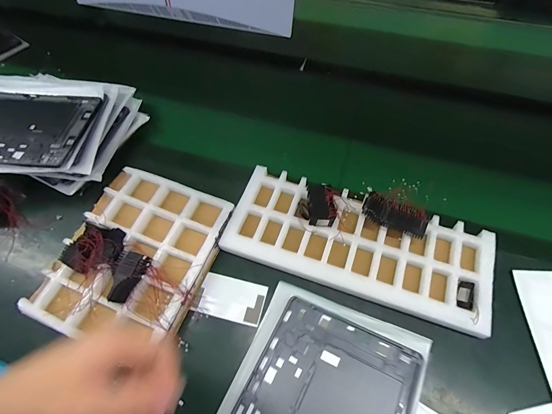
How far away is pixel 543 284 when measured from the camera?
0.434 m

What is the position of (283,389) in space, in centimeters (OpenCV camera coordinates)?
(0.9, 20.9, 35.7)

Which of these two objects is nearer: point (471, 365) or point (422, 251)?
point (471, 365)

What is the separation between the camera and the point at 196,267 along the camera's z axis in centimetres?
43.2

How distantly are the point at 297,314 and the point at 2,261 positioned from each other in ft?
1.474

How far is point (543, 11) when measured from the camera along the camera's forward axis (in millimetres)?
789

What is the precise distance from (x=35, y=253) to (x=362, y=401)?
50.8cm

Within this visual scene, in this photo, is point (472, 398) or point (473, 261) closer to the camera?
point (472, 398)

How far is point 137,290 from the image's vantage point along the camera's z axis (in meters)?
0.415

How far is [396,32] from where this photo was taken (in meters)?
1.139

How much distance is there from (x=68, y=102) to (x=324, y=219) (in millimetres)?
486

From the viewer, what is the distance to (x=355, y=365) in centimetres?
35.8

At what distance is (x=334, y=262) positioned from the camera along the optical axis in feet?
1.504

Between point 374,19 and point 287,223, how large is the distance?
0.962m

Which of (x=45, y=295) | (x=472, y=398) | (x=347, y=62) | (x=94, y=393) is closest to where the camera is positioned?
(x=94, y=393)

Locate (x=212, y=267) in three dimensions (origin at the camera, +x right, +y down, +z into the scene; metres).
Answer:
(-0.094, 0.089, 0.462)

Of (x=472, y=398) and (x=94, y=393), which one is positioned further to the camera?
(x=472, y=398)

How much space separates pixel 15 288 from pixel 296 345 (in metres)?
0.416

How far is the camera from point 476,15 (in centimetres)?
86.1

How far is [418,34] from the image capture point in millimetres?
1148

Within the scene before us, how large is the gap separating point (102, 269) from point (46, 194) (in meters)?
0.219

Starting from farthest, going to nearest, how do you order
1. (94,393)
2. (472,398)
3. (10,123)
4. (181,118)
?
(181,118) > (10,123) > (472,398) > (94,393)

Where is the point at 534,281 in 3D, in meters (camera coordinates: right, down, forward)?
(0.360, 0.104, 0.435)
